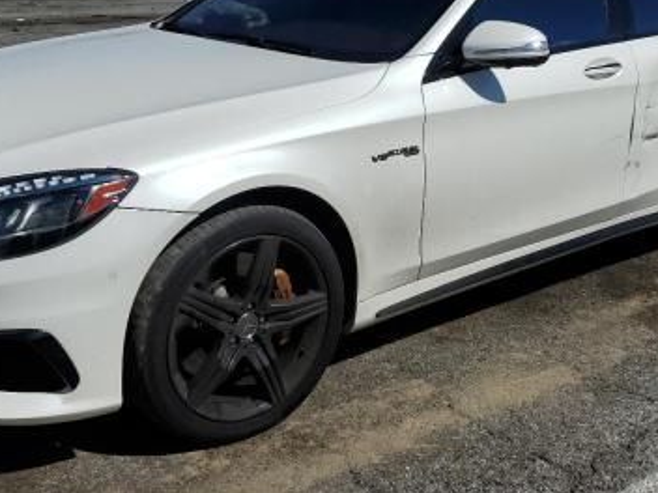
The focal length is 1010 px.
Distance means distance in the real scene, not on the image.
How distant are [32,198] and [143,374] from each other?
587 millimetres

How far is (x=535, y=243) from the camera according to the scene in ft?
13.1

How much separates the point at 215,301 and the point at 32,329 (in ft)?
1.80

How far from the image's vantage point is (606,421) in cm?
347

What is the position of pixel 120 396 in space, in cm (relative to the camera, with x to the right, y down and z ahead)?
(-60, 43, 291)

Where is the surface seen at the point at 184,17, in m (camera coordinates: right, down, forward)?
(-0.64, -1.02, 4.42)

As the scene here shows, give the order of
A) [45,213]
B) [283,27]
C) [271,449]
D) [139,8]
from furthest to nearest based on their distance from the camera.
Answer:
1. [139,8]
2. [283,27]
3. [271,449]
4. [45,213]

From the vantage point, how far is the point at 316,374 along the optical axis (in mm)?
3367

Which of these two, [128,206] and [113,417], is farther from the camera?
[113,417]

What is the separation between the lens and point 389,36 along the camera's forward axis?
3.59m

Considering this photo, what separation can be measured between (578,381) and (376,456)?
967 millimetres

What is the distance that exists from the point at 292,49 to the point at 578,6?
49.6 inches

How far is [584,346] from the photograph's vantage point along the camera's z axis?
4.07 meters

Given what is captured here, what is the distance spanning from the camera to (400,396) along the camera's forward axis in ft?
11.8

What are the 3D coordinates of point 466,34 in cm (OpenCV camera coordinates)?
(49, -76, 359)

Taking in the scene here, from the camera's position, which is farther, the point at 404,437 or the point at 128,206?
the point at 404,437

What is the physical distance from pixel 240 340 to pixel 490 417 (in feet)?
3.10

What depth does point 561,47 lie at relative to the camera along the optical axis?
12.9 feet

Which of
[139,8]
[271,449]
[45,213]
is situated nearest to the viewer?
[45,213]

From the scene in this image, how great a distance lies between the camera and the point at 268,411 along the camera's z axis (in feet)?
10.6

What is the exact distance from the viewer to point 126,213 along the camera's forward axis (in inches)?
108

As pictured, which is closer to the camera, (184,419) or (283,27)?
(184,419)

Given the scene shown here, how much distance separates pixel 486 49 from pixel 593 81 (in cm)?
78
